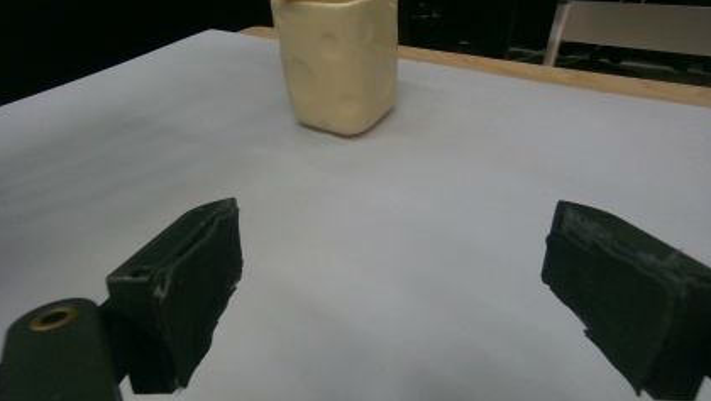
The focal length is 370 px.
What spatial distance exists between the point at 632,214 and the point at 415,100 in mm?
211

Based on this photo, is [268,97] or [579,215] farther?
[268,97]

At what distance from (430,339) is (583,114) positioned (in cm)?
26.4

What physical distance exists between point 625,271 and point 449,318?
128 mm

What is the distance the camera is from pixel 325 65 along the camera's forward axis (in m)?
0.281

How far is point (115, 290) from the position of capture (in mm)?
61

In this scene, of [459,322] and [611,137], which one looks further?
[611,137]

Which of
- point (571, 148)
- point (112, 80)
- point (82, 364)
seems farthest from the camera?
point (112, 80)

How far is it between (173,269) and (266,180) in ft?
0.753

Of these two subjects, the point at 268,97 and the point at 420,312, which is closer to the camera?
the point at 420,312

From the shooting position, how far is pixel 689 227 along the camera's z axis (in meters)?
0.219

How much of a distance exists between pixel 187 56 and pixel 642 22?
1540 millimetres

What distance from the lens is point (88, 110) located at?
41.7cm

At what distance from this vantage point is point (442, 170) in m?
0.281

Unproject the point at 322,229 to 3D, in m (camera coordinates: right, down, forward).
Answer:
(-0.022, 0.019, 0.243)

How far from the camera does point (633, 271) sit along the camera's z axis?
0.216 feet

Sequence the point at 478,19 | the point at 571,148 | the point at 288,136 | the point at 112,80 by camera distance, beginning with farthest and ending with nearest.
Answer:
the point at 478,19, the point at 112,80, the point at 288,136, the point at 571,148

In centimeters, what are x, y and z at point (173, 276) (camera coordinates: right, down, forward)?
(-3.2, 1.3, 6.4)

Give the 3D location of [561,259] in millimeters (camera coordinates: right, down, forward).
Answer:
(47, 14, 85)

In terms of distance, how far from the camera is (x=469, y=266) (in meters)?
0.211

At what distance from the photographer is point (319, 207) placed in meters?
0.260

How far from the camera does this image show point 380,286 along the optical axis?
0.206m
